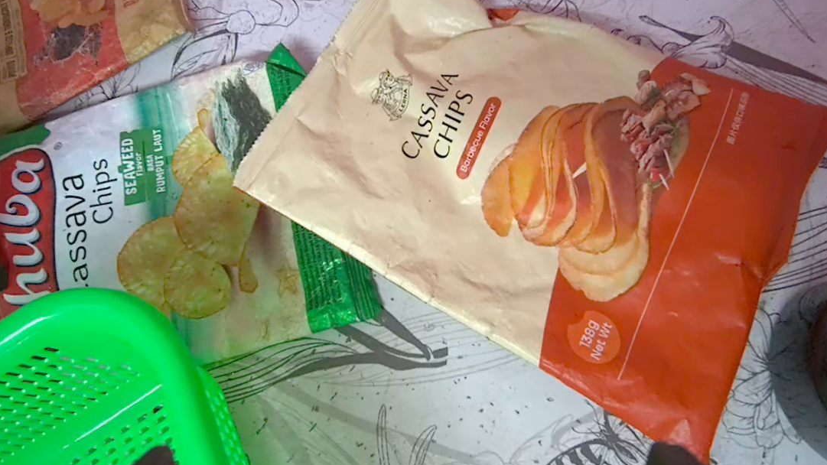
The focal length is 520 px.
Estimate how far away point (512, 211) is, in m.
0.302
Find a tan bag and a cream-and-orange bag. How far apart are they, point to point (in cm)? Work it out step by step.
Tan bag: at (6, 13), depth ≈ 41.1 cm
Cream-and-orange bag: at (561, 182), depth ≈ 29.8 cm
Offset in the image plane ≈ 42.9 cm
Depth offset = 41.1 − 29.8 = 11.3 cm
Straight-line distance = √(offset in the image plane² + depth offset²) = √(42.9² + 11.3²) = 44.4 cm
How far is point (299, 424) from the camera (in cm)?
30.3
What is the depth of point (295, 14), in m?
0.383
